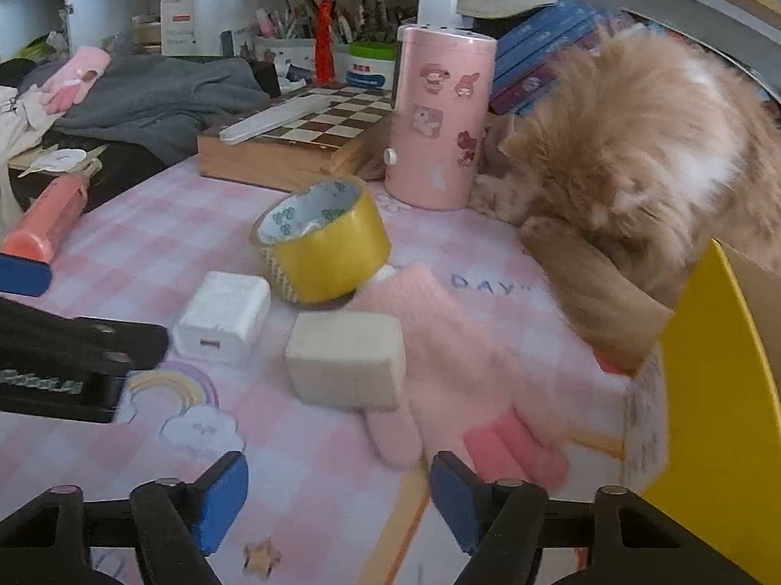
The depth of the yellow cardboard box near (734, 407) is 12.3 centimeters.
The distance separating the cream block near (346, 360) and the orange tube near (45, 220) is roughly 27.4 centimeters.
The cream block sits 21.2 centimeters from the camera.
A gripper closing on the white charger needs an opening of about 4.5 centimeters.
The Euclidean distance from the white charger near (223, 318) to the yellow cardboard box near (734, 407) measures 24.2 centimeters.
In terms of distance to the camera, between the pink glove and the orange tube the larger belongs to the orange tube.
The distance between the camera and the pink canister comes out to 34.7 centimeters.
The Euclidean distance from the yellow tape roll near (324, 242) to the pink canister near (445, 115) measures 18.6 centimeters.
